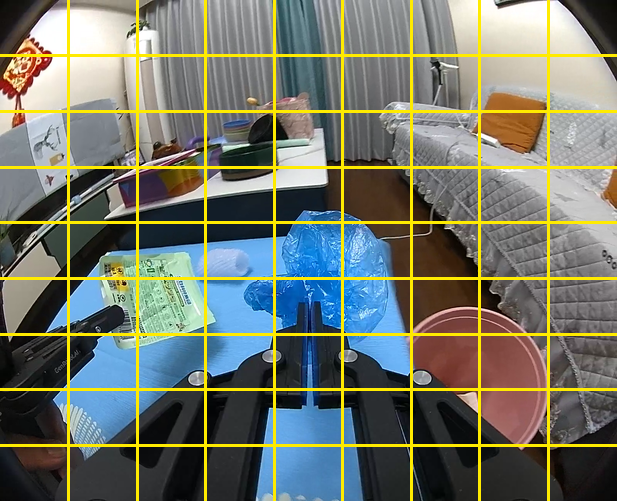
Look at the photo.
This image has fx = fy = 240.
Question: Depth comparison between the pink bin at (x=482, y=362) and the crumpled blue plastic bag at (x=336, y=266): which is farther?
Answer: The pink bin

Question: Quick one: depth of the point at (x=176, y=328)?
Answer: 8.0 inches

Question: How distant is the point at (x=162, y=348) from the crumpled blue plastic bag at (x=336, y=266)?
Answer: 10.7 inches

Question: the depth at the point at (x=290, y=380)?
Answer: 2.8 inches

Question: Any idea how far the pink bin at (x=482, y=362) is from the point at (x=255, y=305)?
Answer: 15.9 inches

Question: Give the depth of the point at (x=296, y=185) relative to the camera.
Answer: 16.4 inches

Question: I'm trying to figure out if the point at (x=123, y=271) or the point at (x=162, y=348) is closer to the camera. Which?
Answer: The point at (x=123, y=271)

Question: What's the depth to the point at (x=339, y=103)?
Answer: 71.8 inches

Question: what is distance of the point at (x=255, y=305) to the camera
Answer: 6.1 inches

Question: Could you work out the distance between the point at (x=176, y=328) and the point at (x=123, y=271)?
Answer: 3.2 inches

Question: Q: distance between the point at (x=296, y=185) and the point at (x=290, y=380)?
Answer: 15.1 inches

